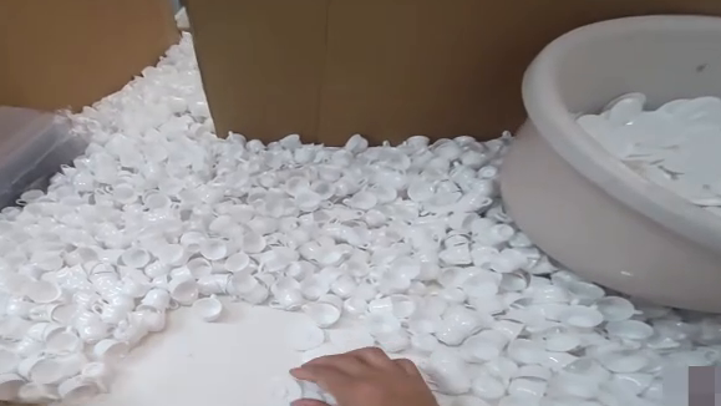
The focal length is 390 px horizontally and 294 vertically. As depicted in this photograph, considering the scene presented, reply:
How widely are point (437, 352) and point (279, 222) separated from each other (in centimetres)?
21.4

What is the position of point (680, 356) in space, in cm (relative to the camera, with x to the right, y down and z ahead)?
(22.3, 14.9, 32.7)

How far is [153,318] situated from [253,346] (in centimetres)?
9.4

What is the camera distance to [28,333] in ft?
0.805

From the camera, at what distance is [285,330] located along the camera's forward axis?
32.1cm

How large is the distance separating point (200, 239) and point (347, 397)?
8.76 inches

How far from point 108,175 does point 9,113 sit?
14.8 centimetres

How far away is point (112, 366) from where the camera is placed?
0.254 meters

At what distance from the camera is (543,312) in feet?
1.159

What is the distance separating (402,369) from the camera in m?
0.284

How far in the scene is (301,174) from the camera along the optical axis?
0.452 m

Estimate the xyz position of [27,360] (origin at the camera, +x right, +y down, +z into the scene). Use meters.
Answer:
(-0.256, 0.155, 0.226)

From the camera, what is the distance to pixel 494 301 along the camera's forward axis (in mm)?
363

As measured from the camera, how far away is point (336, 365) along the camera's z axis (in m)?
0.289

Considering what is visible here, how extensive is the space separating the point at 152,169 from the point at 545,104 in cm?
32.5

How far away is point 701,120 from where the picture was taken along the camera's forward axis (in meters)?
0.452

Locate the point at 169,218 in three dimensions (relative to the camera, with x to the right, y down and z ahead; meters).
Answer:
(-0.185, 0.013, 0.369)
